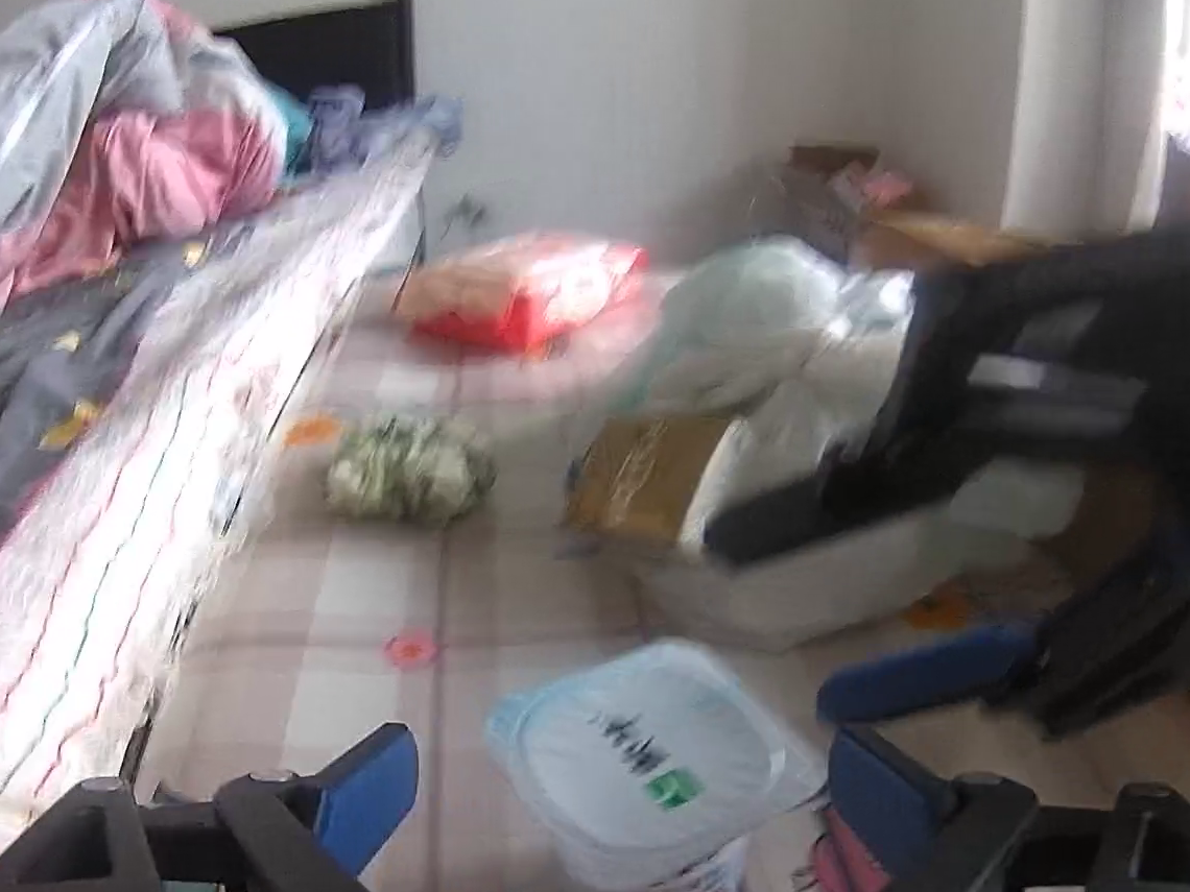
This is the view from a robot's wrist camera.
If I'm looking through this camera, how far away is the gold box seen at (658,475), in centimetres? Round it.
about 31 centimetres
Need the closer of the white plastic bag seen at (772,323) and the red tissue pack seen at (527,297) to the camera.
the white plastic bag
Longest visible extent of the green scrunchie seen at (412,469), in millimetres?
about 81 millimetres
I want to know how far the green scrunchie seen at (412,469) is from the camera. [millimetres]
about 346 millimetres
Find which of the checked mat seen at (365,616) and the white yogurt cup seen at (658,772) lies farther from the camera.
the checked mat
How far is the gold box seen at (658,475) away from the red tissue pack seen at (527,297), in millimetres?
about 279 millimetres
